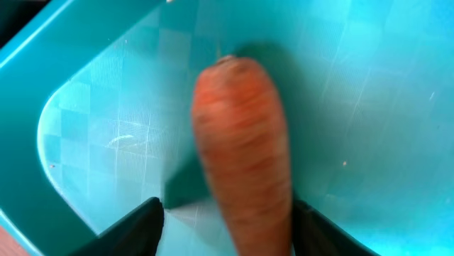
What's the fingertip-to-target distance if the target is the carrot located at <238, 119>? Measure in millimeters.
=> Roughly 43 millimeters.
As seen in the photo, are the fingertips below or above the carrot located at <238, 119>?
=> Below.
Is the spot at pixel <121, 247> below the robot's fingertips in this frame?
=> Yes.
